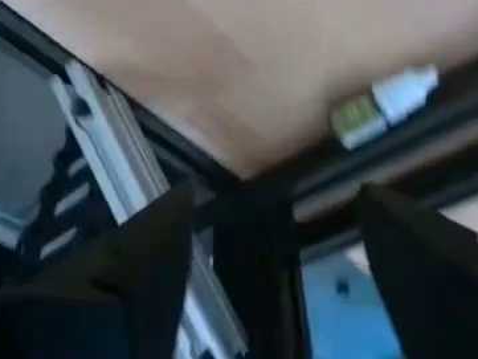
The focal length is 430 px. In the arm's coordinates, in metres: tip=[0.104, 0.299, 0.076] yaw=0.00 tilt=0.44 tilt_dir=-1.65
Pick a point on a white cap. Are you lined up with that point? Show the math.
White cap: pixel (400, 90)
Going straight down, the gripper lands at: (271, 15)
Error right in the picture: about 0.057 m
Error up in the picture: about -0.030 m
Picture right, in the arm's axes = (cos(yaw), sin(yaw)) = (cos(0.00), sin(0.00)) = (1.000, 0.000)
Picture up, in the arm's axes = (-sin(yaw), cos(yaw)) = (0.000, 1.000)
Move = error right * picture right + error up * picture up = 0.057 * (1.000, 0.000) + (-0.030) * (0.000, 1.000) = (0.057, -0.030) m
Goal = tip + move = (0.104, 0.299) + (0.057, -0.030) = (0.161, 0.269) m
Distance to move = sqrt(0.057^2 + (-0.030)^2) = 0.064 m
Lined up (within 0.02 m)? 0.064 >= 0.02, so no
